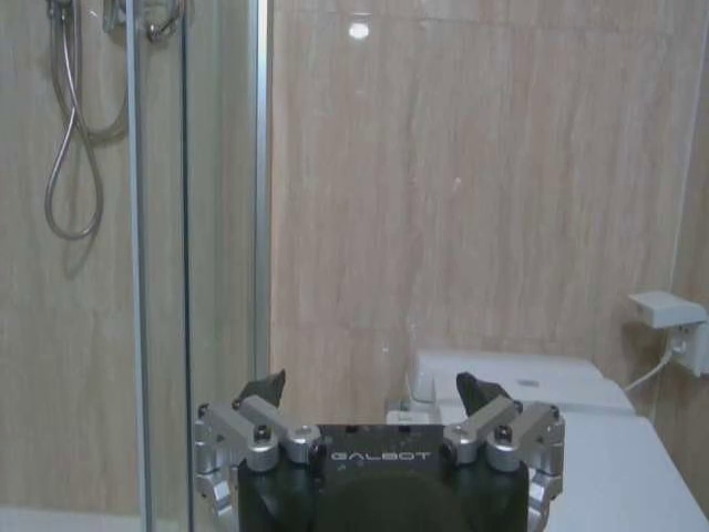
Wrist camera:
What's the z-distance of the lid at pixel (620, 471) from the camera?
59.1 centimetres.
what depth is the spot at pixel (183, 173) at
60.1 centimetres.
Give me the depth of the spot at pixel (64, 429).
99.2 centimetres.
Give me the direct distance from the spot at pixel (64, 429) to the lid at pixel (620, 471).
131.8 centimetres.
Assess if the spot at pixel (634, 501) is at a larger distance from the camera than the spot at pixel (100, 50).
No.
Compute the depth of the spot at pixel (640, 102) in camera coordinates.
90.0 centimetres.
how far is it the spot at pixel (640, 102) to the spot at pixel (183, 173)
107.8 centimetres.
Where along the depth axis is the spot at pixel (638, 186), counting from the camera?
92.7 centimetres.
